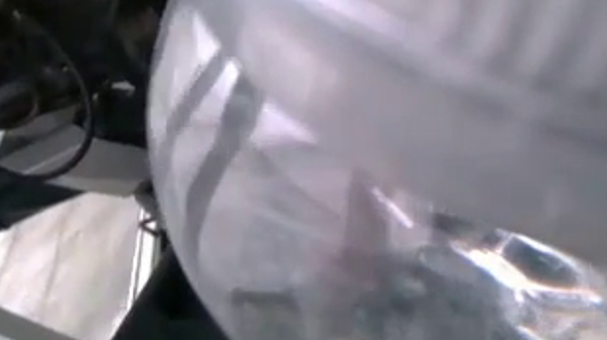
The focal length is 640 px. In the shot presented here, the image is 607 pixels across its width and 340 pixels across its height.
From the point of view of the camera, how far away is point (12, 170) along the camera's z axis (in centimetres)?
52.4

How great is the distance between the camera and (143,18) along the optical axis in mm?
490

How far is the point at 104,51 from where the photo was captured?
483 mm

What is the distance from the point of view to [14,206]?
0.545m

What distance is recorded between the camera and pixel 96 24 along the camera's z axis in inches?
18.76

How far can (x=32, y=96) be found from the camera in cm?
49.6
